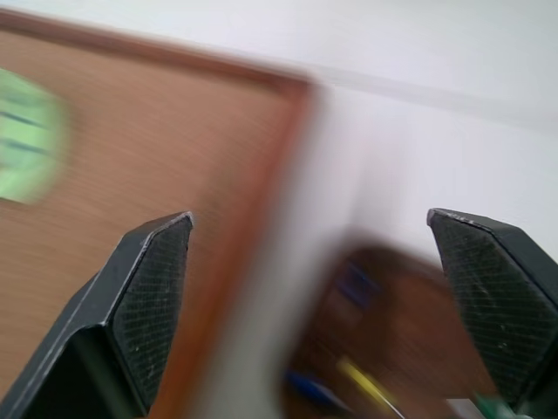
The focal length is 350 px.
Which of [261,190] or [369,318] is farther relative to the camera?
[261,190]

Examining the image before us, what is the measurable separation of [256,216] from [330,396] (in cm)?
8.5

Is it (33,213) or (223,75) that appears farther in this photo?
(223,75)

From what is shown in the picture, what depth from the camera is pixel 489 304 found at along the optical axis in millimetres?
74

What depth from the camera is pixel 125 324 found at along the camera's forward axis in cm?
6.1

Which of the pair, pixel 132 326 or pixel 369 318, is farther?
pixel 369 318

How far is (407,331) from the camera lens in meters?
0.15

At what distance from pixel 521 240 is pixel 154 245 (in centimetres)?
7.8

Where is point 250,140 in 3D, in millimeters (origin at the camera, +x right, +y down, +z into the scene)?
(-14, -40, 200)

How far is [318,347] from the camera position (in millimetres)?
144

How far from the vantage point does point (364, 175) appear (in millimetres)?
199

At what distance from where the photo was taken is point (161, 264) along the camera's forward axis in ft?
0.26

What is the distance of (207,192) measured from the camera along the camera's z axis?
0.595ft

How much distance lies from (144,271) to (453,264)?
0.252 feet

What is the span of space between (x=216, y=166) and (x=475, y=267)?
5.58 inches

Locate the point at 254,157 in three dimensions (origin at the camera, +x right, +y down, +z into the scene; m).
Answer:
(-0.011, -0.029, 0.192)

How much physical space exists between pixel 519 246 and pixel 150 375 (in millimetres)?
80

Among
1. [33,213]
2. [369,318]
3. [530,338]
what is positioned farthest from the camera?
[33,213]

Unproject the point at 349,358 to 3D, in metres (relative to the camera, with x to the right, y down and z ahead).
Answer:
(0.031, 0.062, 0.142)

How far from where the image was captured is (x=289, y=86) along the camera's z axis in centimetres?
22.2

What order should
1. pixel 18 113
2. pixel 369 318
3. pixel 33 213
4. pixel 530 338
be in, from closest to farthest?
pixel 530 338, pixel 369 318, pixel 33 213, pixel 18 113

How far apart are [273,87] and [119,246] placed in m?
0.18

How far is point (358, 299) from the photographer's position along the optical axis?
0.502 ft
